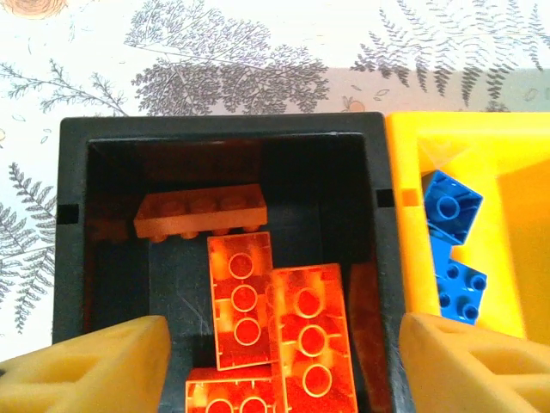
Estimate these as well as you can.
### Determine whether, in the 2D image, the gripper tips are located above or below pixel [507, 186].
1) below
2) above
1

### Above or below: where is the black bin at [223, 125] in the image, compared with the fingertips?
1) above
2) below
1

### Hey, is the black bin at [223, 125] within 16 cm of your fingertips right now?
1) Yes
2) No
1

